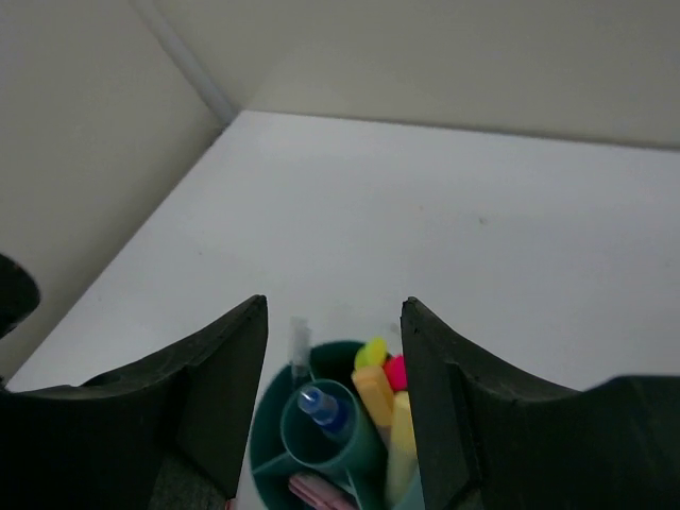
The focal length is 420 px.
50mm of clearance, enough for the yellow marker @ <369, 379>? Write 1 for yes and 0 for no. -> 1
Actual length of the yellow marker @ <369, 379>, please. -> 45mm.
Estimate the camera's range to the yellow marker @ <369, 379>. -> 298mm.
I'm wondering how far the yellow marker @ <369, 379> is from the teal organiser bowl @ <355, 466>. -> 70mm.
